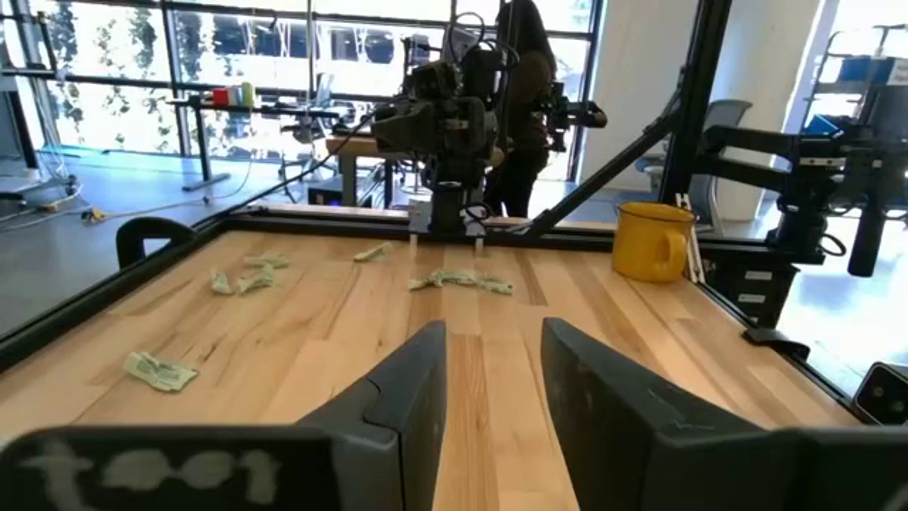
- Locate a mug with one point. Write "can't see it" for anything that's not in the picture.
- x=651, y=239
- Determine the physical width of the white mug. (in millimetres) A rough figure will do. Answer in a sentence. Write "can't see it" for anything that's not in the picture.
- can't see it
